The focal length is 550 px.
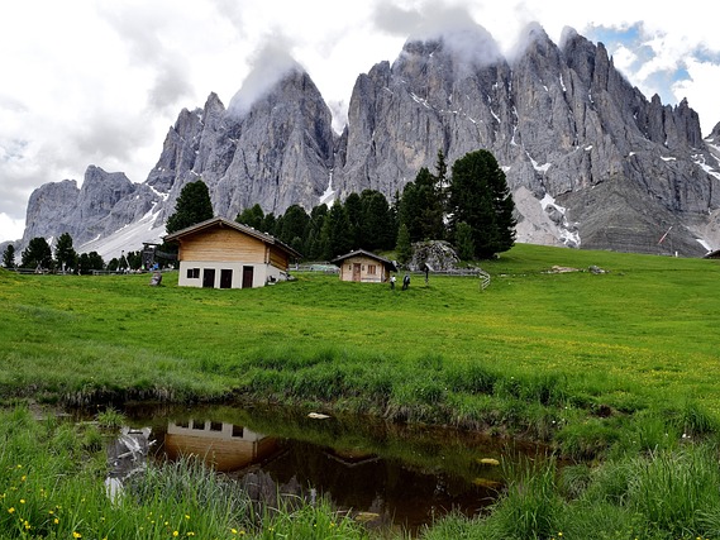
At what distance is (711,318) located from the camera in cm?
3706

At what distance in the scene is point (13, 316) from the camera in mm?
24279

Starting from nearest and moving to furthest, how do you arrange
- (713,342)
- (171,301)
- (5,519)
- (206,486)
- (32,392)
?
(5,519), (206,486), (32,392), (713,342), (171,301)

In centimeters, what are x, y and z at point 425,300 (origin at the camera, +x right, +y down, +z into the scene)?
(515, 239, 4342)

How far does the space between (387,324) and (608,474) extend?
21.6 metres

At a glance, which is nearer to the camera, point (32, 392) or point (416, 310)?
point (32, 392)

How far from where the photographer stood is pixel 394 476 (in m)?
11.8

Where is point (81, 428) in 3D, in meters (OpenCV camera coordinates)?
(-6.54, 3.71, 12.76)

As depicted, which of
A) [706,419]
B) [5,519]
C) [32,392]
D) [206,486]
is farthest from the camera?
[32,392]

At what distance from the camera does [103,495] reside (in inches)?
241

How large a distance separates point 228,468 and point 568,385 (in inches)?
392

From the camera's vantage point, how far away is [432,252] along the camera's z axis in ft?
230

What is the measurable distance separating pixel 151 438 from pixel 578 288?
4726 centimetres

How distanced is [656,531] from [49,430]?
1129cm

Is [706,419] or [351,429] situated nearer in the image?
[706,419]

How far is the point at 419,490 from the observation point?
1104cm

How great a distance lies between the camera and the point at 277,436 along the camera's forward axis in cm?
1422

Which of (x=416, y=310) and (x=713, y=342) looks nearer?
(x=713, y=342)

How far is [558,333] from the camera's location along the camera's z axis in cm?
2949

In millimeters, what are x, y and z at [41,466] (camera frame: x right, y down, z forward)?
(-4308, 2650, 7327)

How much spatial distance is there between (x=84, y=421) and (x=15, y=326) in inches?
460

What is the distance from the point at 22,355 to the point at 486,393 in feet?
49.0

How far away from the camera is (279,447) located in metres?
13.4
